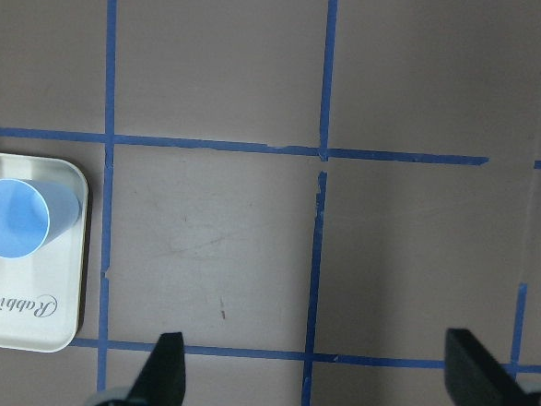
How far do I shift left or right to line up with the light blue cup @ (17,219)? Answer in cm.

29.3 centimeters left

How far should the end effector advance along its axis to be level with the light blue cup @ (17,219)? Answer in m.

about 0.298 meters

